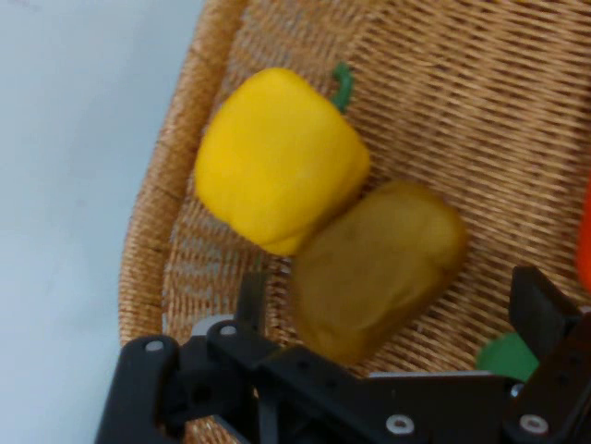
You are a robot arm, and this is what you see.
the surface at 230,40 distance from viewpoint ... 27.1 centimeters.
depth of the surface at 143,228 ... 26.1 centimeters.
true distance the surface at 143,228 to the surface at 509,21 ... 20.1 centimeters.
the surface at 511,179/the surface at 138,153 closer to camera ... The surface at 511,179.
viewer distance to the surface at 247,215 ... 24.3 centimeters.
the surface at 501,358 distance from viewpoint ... 22.8 centimeters.
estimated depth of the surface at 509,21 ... 27.3 centimeters.
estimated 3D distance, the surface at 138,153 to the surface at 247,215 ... 14.3 centimeters.
